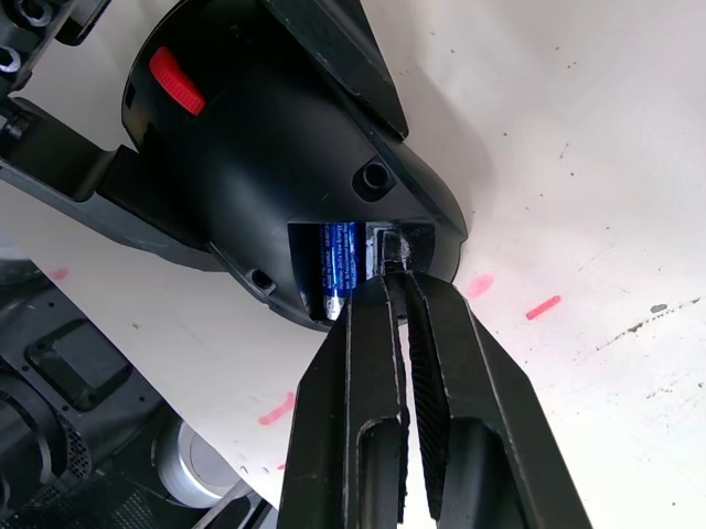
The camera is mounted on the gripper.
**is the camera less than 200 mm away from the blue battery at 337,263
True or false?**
True.

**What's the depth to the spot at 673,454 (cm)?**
13.7 cm.

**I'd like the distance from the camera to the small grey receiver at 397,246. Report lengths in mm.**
111 mm.

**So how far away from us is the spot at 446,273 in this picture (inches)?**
4.7 in.

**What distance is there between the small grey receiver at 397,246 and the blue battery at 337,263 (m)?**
0.017 m.

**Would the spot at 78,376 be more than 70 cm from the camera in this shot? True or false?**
False.

